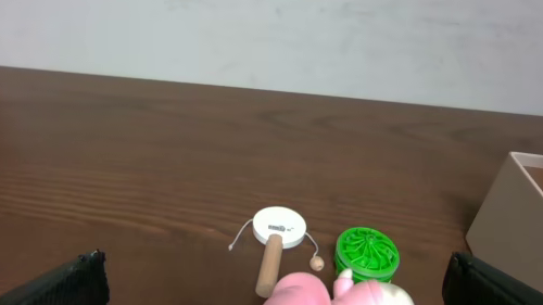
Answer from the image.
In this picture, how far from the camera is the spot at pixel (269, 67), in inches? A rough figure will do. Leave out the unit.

23

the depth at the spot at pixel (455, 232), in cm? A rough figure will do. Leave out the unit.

35

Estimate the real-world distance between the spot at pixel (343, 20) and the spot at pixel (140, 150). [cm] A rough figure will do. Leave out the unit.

35

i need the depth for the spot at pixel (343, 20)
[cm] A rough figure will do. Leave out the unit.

54

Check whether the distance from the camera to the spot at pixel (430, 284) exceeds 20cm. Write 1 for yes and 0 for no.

1

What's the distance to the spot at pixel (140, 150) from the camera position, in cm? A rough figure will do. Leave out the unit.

44

